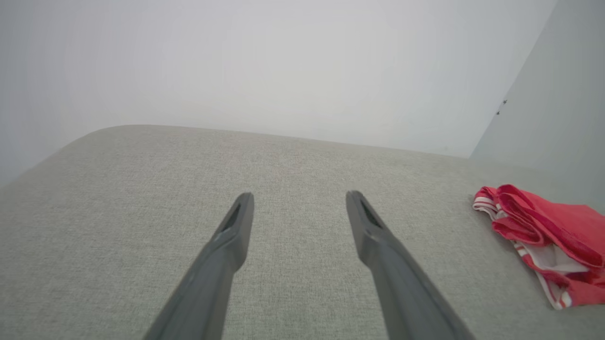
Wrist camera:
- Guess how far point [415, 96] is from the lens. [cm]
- 67.0cm.
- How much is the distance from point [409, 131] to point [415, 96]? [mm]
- Around 111mm.
